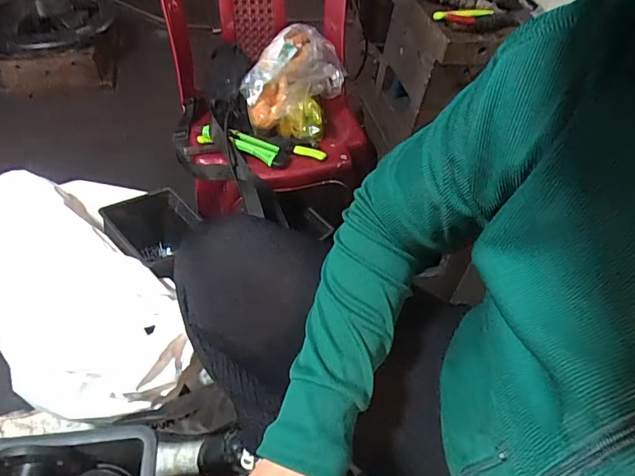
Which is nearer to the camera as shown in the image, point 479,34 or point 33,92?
point 479,34

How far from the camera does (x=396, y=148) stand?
0.396 meters

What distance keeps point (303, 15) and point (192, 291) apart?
1.722m

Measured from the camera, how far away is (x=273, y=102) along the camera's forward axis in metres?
0.752

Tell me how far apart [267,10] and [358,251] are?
66.4 centimetres

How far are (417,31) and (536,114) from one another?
52.7cm

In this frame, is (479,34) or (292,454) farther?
(479,34)

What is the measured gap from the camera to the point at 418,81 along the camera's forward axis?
27.63 inches

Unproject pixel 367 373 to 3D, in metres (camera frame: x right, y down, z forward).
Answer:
(0.042, 0.113, 0.381)

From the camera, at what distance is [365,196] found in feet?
1.344

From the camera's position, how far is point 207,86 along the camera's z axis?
83.0 centimetres

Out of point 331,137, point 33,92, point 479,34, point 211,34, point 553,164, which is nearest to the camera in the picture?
point 553,164

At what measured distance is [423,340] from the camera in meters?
0.484

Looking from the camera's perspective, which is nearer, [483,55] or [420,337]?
[420,337]

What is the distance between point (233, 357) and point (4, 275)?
14.67 inches

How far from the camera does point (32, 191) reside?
2.104 ft

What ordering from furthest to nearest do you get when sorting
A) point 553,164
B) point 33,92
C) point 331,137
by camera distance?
1. point 33,92
2. point 331,137
3. point 553,164

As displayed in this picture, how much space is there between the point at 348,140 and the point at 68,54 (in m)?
0.954

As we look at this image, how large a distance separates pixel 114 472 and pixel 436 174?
50.0 cm

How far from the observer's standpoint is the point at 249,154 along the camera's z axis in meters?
0.737

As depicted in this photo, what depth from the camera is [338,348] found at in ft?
1.256

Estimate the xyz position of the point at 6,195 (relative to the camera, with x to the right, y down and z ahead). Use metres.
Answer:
(-0.434, -0.060, 0.642)

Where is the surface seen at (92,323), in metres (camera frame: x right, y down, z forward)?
(-0.301, 0.114, 0.615)
